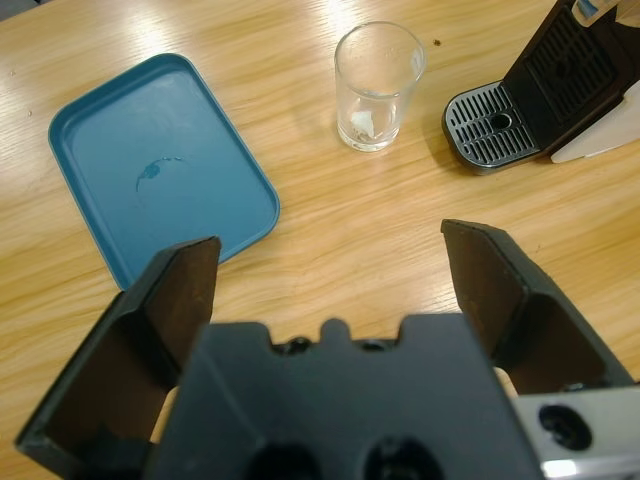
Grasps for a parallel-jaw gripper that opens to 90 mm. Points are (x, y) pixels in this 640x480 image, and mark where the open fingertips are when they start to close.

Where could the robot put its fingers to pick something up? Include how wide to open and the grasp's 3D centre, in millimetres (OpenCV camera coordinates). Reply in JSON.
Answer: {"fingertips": [[324, 77], [425, 95]], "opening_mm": 90, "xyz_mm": [42, -152, 261]}

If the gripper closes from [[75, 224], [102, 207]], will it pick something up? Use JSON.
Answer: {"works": true}

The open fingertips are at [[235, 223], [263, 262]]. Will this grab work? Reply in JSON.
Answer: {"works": true}

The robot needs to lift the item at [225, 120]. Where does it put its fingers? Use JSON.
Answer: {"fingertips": [[56, 205], [99, 181]]}

